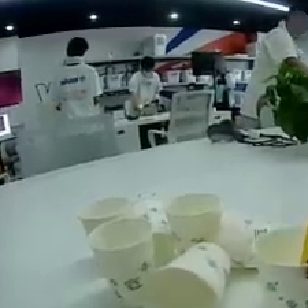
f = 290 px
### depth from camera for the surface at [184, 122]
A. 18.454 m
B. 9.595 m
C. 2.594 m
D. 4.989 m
C. 2.594 m

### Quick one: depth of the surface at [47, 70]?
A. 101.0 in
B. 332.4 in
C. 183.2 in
C. 183.2 in

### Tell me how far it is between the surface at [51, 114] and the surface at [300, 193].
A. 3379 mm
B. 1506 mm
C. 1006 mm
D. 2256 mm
D. 2256 mm

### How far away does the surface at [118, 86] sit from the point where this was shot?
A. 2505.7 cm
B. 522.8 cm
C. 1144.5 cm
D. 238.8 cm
B. 522.8 cm

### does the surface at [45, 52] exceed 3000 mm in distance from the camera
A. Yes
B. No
A. Yes

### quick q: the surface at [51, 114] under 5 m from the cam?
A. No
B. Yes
B. Yes

